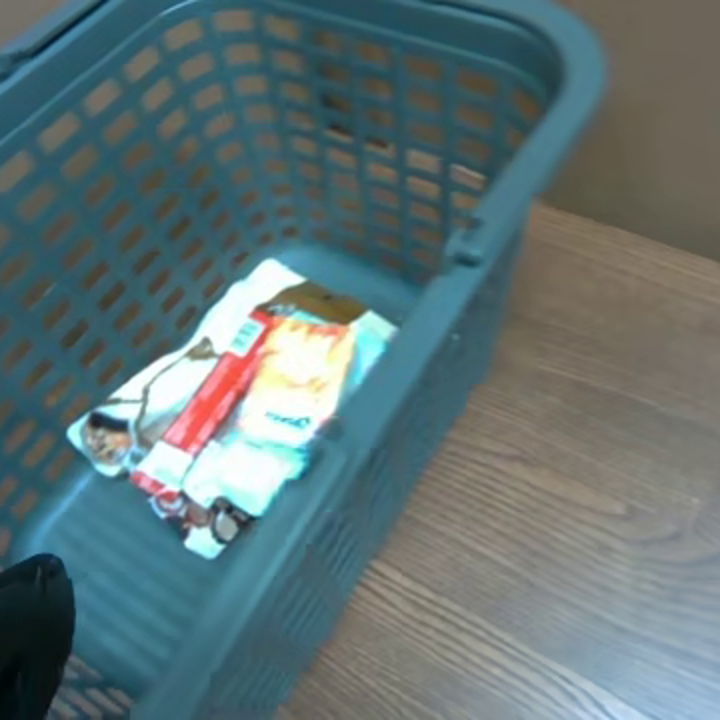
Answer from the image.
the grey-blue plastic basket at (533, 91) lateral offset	right by 0.068 m
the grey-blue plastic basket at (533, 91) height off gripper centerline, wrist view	up by 0.050 m
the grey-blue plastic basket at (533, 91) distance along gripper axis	0.300 m
